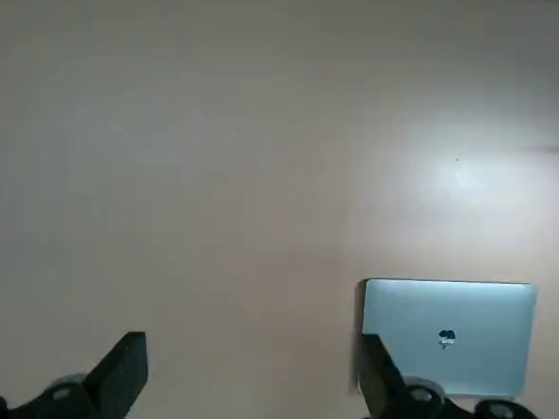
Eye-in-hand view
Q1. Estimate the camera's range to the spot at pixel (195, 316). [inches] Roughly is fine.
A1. 25 in

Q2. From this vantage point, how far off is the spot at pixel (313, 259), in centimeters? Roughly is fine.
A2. 64 cm

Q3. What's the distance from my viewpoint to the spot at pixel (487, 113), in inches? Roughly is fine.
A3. 24 in

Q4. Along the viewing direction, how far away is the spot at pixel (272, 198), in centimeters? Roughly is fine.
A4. 63 cm

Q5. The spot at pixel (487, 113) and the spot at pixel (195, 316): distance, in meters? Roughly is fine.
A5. 0.61 m

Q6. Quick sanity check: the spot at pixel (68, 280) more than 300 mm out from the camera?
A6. Yes

